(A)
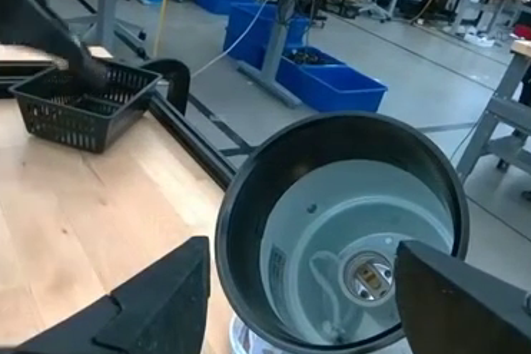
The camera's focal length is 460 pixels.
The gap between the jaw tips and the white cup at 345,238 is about 19 cm.
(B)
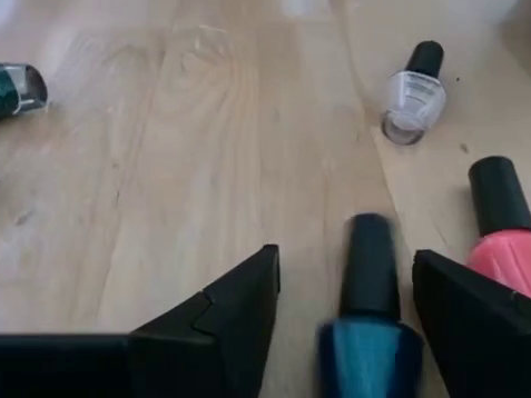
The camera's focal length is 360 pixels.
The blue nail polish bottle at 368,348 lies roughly 3 cm from the fingertips.
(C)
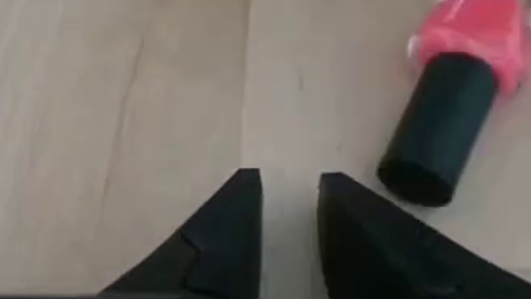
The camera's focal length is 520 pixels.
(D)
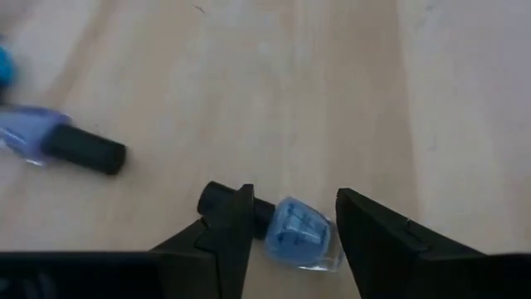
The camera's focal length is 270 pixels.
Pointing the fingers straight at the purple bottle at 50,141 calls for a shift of 11 cm to the left and 2 cm up.
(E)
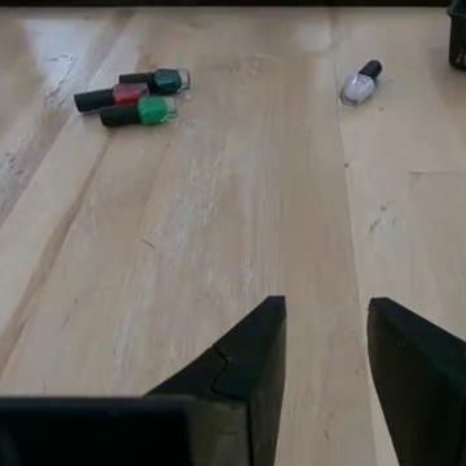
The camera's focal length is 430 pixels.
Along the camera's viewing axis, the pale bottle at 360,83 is 37 cm out.
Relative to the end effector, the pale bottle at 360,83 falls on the right.
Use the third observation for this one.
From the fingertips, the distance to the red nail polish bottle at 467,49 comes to 5 cm.
